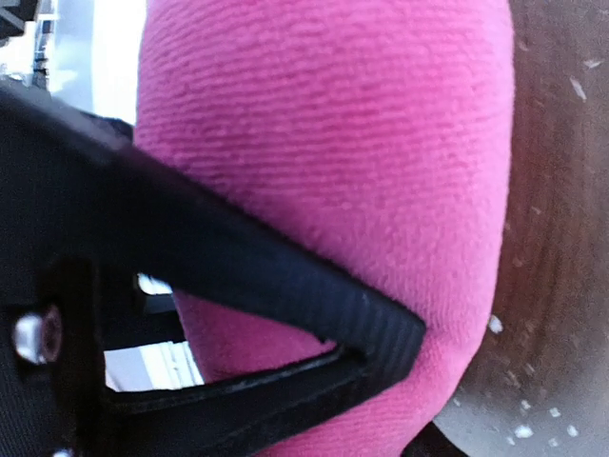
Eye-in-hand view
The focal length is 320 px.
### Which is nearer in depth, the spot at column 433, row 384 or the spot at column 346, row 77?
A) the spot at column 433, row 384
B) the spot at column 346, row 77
B

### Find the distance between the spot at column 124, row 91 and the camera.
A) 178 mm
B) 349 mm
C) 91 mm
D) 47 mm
A

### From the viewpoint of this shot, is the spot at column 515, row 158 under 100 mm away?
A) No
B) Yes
B

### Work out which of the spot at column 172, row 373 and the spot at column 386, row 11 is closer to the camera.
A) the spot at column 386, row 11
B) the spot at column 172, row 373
A

